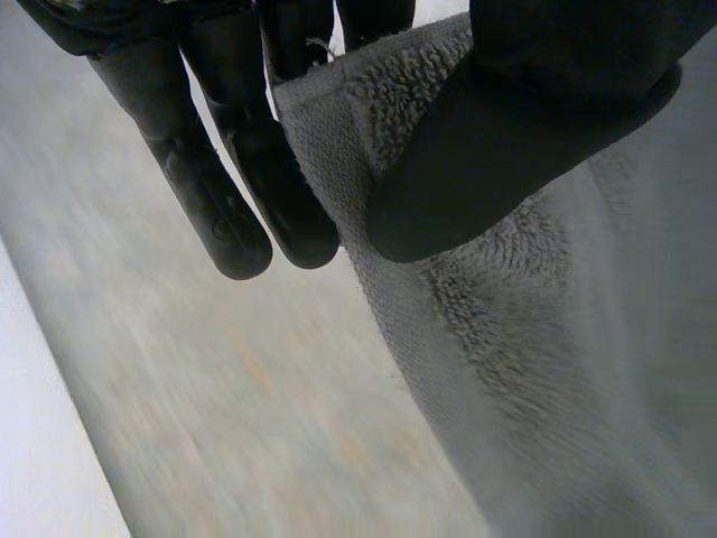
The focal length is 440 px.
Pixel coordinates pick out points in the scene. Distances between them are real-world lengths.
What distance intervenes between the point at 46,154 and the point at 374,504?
0.750 metres

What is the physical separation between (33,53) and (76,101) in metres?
0.167

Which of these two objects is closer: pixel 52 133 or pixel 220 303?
pixel 220 303

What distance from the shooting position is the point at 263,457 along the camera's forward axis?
1.744 feet

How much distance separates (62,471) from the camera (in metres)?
0.549

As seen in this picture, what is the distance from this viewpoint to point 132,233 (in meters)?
0.662

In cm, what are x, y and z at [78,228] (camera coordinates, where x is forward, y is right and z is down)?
(67.2, -43.3, -6.9)

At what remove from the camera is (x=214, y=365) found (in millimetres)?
577

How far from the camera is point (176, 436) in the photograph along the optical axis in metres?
0.550

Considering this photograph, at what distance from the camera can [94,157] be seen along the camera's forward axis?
720mm

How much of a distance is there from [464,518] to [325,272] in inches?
13.41

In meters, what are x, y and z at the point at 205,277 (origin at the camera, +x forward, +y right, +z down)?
(0.623, -0.218, 0.007)

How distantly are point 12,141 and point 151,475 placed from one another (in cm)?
61.8

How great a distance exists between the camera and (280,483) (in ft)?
1.706

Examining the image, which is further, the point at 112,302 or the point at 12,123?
the point at 12,123

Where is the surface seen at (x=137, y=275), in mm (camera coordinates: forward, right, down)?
(637, -324, 4)

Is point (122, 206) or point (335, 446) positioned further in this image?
point (122, 206)

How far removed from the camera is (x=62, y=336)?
0.614 m

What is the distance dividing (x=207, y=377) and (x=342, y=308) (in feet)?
0.645

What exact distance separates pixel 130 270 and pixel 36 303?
14.6 cm

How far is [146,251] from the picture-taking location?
2.123ft
